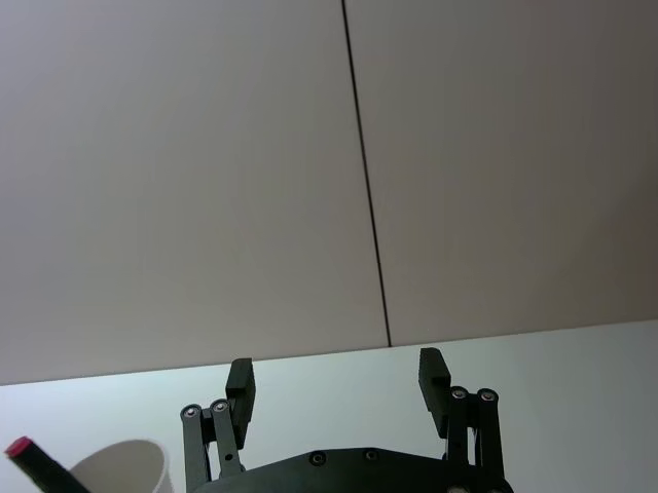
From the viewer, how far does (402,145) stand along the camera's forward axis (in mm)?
476

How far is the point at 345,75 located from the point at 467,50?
0.436ft

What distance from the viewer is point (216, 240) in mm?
539

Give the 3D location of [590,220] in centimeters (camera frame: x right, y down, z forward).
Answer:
(32.1, -3.2, 48.8)

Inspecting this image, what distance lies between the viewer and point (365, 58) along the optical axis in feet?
1.463

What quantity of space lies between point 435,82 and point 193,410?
421 millimetres

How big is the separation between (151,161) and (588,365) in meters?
0.589

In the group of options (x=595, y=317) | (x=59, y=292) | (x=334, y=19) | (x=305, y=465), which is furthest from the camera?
(x=59, y=292)

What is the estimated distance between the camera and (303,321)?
0.574 metres

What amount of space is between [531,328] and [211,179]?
47.0cm

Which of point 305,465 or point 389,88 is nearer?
point 305,465

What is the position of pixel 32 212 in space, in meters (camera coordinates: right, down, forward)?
(-0.398, -0.047, 0.542)

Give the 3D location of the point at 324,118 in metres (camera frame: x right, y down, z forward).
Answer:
(-0.003, -0.150, 0.473)

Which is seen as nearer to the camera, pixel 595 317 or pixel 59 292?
pixel 595 317

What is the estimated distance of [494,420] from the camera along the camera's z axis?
143 mm

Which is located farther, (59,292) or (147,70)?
(59,292)

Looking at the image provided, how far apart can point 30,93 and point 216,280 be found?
1.051 ft

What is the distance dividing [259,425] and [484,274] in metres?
0.340

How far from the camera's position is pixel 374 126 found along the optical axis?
0.472m

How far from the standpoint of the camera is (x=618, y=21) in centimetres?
41.0

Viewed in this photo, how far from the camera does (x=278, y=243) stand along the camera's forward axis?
535mm

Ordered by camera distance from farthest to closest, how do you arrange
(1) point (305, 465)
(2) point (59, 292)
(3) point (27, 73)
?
(2) point (59, 292), (3) point (27, 73), (1) point (305, 465)

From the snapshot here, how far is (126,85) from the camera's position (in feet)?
1.563
